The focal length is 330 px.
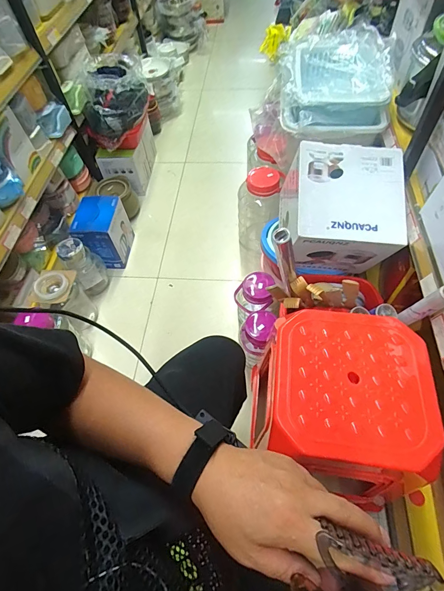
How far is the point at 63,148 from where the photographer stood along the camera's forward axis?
1325 millimetres

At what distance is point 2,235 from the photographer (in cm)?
103.7

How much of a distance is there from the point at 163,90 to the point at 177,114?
202 millimetres

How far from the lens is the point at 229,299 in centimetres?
136.5

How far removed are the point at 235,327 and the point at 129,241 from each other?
66.0 cm

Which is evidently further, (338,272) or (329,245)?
(338,272)

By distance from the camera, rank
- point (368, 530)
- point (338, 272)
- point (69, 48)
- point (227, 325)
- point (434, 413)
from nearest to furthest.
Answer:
point (368, 530)
point (434, 413)
point (338, 272)
point (227, 325)
point (69, 48)

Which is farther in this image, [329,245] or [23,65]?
[23,65]

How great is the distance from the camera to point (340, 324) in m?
0.670

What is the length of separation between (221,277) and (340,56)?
921 millimetres

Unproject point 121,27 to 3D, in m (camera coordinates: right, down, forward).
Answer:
(-0.585, -1.556, 1.911)

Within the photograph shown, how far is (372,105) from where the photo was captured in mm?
976

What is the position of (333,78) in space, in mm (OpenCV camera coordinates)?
(378, -737, 1119)

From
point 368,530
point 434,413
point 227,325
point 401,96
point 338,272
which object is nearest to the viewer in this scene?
point 368,530

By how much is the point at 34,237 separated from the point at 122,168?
0.627 m

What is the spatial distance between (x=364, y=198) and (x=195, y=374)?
0.618 meters

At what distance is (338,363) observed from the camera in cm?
62.4

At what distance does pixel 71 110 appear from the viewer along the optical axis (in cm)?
139.4

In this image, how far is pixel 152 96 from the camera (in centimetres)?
181.8

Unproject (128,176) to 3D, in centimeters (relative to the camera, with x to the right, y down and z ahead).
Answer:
(-47.7, -60.8, 167.6)

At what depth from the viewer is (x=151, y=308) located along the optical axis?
1.392 meters

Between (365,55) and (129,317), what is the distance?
1.282m
